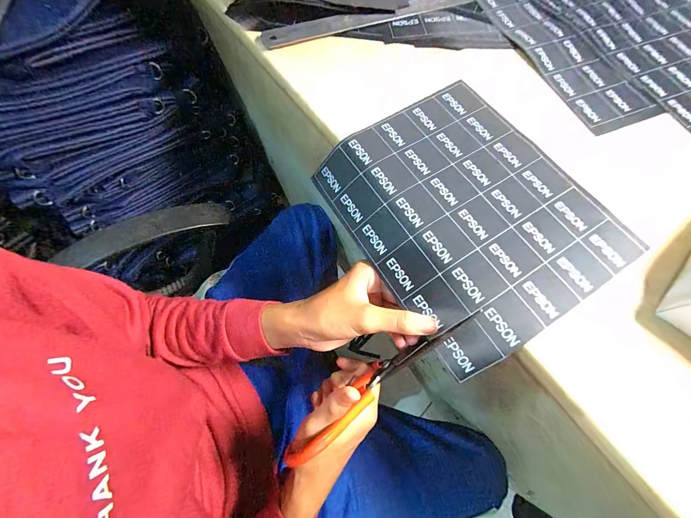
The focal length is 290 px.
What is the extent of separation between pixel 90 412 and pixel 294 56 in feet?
1.422

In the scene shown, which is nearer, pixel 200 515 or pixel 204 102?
pixel 200 515

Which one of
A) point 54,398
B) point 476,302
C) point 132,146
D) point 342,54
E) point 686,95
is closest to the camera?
point 54,398

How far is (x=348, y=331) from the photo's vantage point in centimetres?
25.1

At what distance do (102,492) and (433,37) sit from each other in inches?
19.65

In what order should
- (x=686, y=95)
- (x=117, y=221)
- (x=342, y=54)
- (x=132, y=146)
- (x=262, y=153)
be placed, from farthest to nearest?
(x=262, y=153), (x=117, y=221), (x=132, y=146), (x=342, y=54), (x=686, y=95)

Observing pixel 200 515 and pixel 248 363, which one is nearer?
pixel 200 515

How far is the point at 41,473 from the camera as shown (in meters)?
0.149

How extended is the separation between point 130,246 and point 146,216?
7.4 cm

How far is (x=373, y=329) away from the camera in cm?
24.6

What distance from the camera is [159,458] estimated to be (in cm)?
22.5

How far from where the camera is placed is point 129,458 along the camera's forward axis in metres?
0.200

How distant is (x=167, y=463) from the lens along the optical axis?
0.230m

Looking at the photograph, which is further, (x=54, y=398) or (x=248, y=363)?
(x=248, y=363)

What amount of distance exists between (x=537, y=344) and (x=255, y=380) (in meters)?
0.344

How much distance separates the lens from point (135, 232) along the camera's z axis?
636 millimetres

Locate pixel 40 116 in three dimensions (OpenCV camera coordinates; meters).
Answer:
(-0.468, -0.219, 0.452)

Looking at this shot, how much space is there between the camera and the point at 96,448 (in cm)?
18.0

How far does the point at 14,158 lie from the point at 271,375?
515 mm

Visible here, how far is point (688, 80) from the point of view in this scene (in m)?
0.326

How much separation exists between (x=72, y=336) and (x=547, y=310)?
0.355 metres

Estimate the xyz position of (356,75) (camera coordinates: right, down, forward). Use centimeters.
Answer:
(1.9, -30.5, 49.0)

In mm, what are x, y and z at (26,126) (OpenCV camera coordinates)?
(-483, -201, 447)
